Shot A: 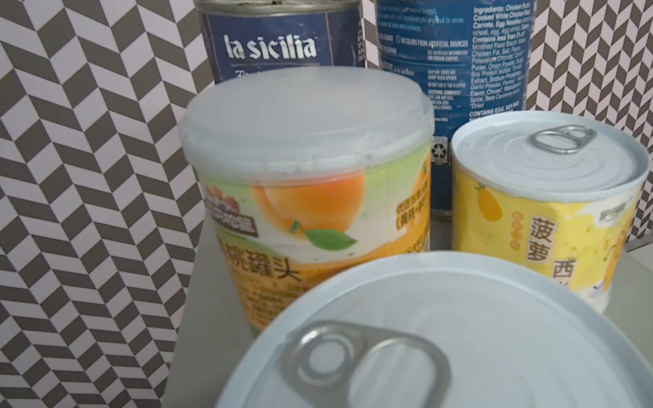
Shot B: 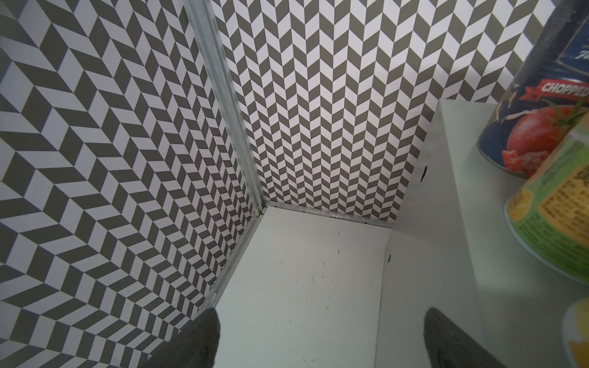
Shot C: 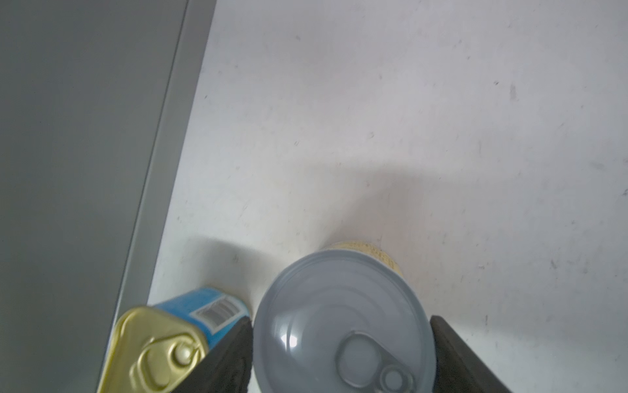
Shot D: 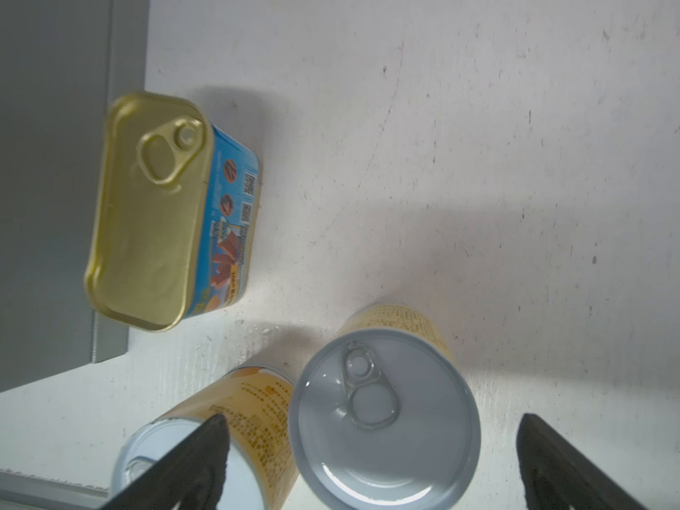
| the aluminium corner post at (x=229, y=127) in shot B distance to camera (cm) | 49.6 |
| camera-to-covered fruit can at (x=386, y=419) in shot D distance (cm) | 10.3 |
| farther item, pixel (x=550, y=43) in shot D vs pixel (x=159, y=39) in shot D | pixel (x=159, y=39) in shot D |
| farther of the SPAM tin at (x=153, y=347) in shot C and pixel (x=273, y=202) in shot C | pixel (x=273, y=202) in shot C |
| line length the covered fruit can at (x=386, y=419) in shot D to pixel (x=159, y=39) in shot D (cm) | 25.0 |
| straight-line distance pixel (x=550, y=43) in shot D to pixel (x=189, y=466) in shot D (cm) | 23.4 |
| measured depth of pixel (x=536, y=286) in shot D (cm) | 14.9 |
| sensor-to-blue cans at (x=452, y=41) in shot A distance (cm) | 16.1 |
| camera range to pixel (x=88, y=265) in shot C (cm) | 13.0 |
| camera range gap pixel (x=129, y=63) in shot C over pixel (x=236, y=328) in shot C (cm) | 4.9 |
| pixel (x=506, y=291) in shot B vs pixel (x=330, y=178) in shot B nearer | pixel (x=506, y=291) in shot B |
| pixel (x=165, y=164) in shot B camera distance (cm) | 36.3 |
